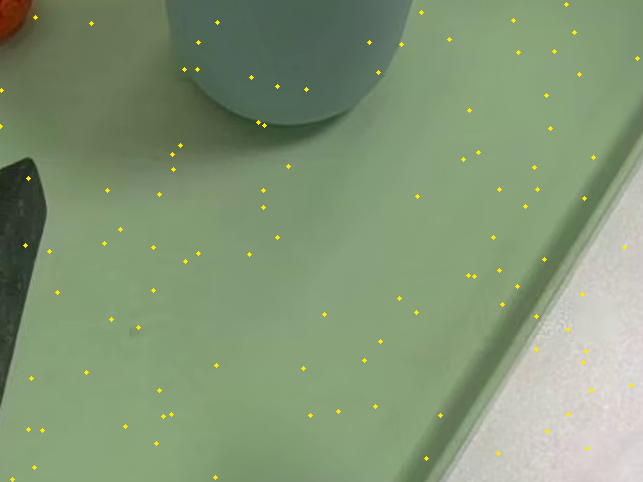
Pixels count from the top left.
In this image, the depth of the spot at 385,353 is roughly 0.241 meters.
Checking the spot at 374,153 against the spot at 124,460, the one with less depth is the spot at 124,460.
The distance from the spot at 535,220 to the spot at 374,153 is 0.050 meters.
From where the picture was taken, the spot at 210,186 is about 0.255 meters away.
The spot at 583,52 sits 0.281 meters from the camera.
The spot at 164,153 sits 0.259 meters from the camera.
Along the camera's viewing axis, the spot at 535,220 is 0.258 meters out.
